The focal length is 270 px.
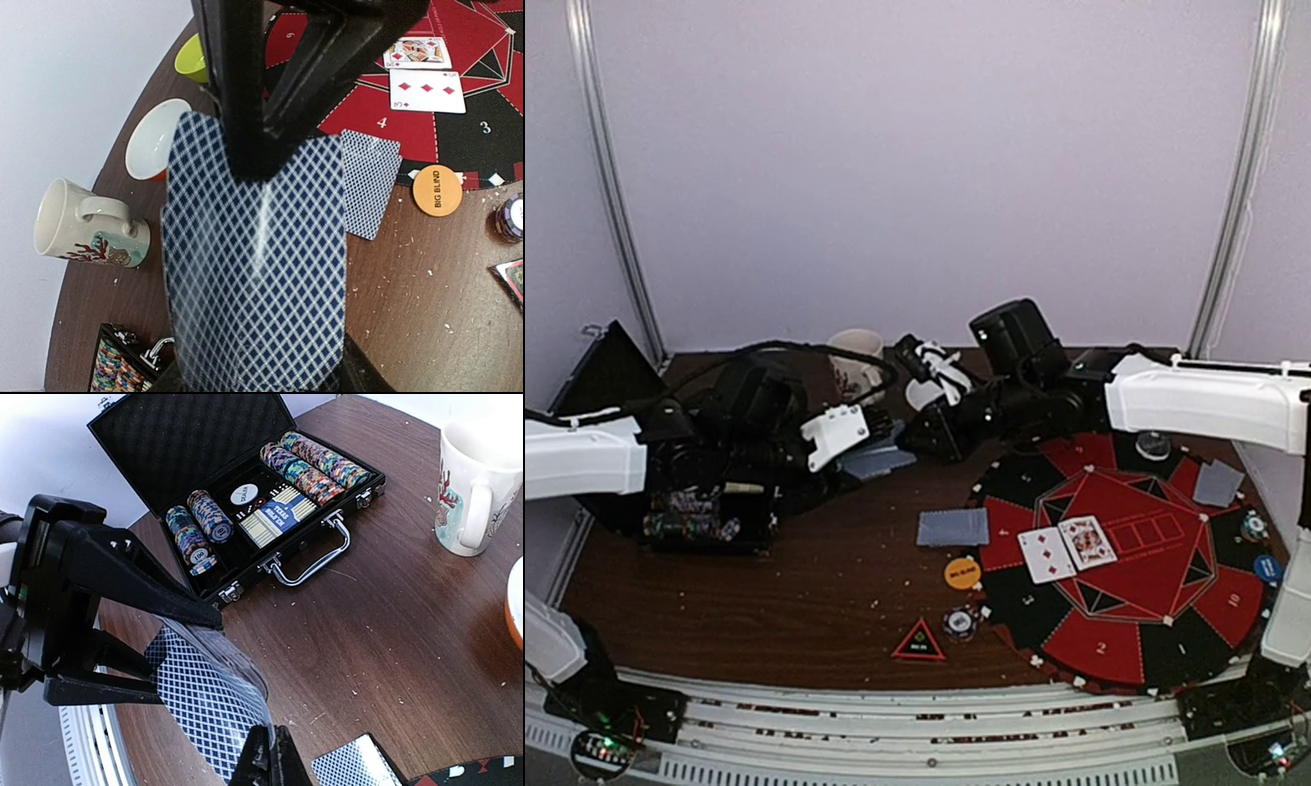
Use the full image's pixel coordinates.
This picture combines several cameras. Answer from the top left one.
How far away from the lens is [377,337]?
0.680 feet

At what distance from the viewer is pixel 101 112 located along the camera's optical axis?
1.441 feet

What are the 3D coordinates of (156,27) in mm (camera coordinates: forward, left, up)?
(476, 244, 382)

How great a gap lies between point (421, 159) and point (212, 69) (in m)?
0.233

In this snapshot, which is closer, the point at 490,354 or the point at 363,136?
the point at 490,354

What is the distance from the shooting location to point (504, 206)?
17.6 centimetres

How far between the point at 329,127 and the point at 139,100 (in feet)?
1.324

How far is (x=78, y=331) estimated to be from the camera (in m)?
0.361

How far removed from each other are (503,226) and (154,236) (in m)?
0.393

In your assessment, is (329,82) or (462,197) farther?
(462,197)

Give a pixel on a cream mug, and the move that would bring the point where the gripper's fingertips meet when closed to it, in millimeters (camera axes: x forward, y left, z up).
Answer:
[86,224], offset (154, 196, 30)

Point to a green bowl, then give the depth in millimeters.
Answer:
[192,60], 397 millimeters

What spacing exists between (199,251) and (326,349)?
47mm

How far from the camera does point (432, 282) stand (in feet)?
0.666

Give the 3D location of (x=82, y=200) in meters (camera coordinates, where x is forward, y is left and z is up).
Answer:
(0.245, 0.199, 0.004)

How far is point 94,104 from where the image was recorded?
42.2cm

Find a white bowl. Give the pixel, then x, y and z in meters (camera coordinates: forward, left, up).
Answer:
[159,138], at (0.364, 0.157, 0.094)

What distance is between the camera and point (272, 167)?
0.270 feet

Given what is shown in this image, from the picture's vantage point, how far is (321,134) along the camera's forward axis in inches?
11.34

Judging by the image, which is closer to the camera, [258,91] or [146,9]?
[258,91]
